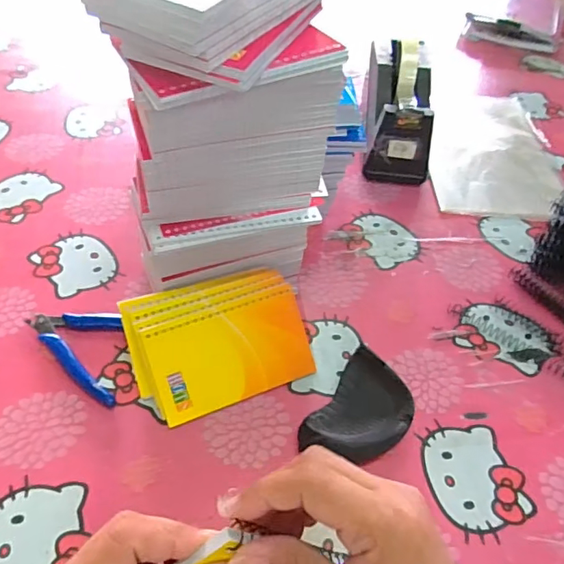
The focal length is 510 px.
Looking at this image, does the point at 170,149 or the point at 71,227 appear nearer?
the point at 170,149

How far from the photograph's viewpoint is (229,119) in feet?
1.104

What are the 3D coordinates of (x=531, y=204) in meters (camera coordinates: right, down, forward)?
(0.295, -0.091, 0.600)

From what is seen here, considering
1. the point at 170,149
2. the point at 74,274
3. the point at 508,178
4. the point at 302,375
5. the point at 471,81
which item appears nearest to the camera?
the point at 170,149

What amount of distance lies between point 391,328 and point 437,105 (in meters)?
0.449

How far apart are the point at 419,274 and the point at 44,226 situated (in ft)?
1.302

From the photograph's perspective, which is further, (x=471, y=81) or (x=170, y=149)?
(x=471, y=81)

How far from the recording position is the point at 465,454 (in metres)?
0.404

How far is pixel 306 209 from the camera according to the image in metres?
0.404

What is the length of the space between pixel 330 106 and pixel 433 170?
340 millimetres

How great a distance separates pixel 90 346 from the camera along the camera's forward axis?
44.4 centimetres

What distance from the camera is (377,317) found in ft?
1.592

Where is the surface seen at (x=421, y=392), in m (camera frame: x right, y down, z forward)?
(0.120, 0.095, 0.436)

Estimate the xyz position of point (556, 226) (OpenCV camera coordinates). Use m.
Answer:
(0.290, -0.058, 0.534)

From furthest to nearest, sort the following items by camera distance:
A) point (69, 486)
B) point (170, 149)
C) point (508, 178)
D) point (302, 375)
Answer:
point (508, 178), point (302, 375), point (69, 486), point (170, 149)

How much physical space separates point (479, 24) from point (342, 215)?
580 mm

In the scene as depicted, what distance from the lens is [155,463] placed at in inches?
15.23

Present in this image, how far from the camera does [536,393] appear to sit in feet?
1.454

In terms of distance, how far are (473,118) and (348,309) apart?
0.431m

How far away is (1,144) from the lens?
626mm

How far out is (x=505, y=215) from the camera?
590mm

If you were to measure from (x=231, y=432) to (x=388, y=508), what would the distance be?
0.724 ft
